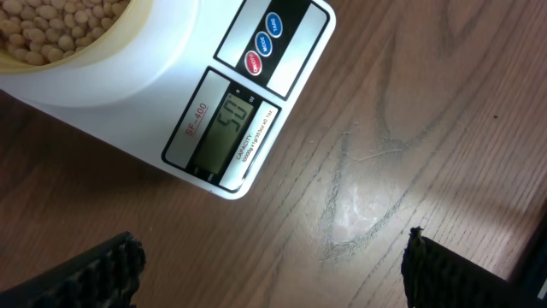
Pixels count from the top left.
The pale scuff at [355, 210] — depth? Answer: It's 221 mm away.
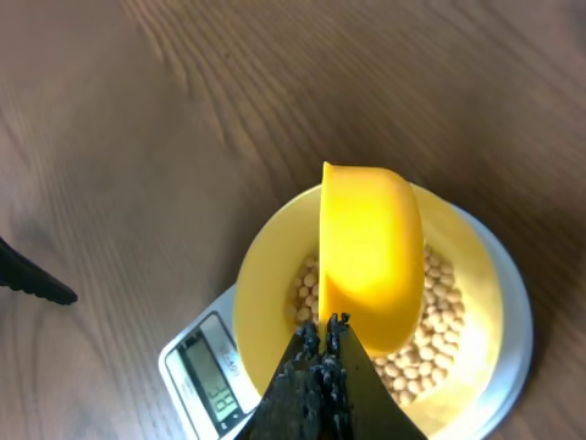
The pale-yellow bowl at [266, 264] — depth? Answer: It's 209 mm away.
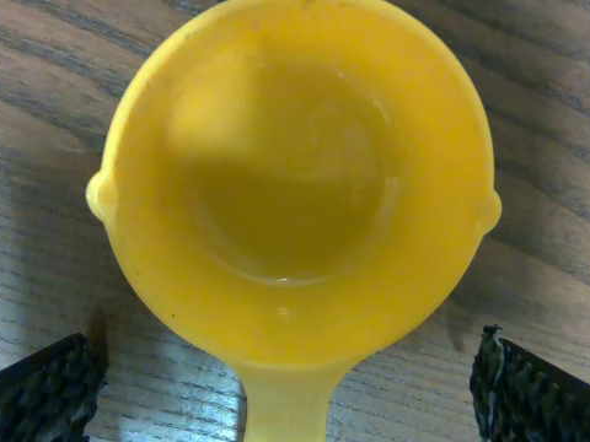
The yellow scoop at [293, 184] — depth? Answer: It's 94 mm away.
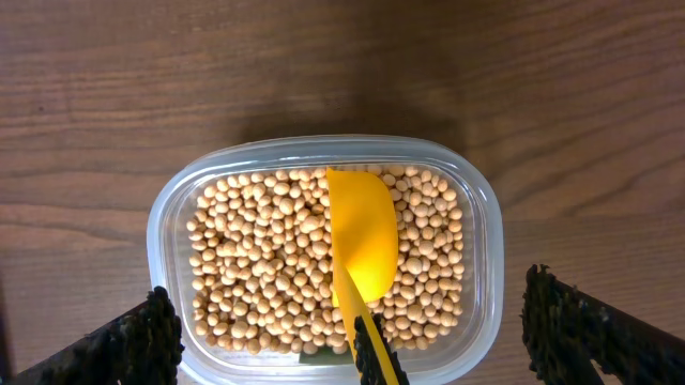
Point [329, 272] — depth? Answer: It's 172 mm away.
